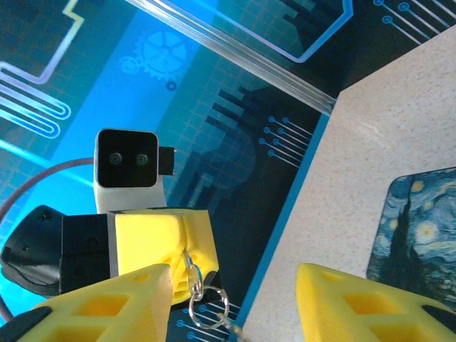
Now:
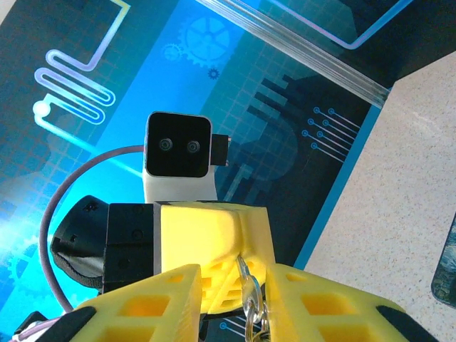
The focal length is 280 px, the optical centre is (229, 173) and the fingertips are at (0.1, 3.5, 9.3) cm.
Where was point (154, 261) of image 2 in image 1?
[111, 265]
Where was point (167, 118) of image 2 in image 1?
[116, 134]
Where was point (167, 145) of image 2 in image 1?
[117, 159]
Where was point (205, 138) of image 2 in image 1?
[153, 151]
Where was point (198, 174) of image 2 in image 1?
[147, 184]
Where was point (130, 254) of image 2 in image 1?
[85, 262]
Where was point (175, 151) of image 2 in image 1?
[125, 164]
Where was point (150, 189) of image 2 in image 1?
[102, 200]
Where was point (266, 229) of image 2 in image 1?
[206, 227]
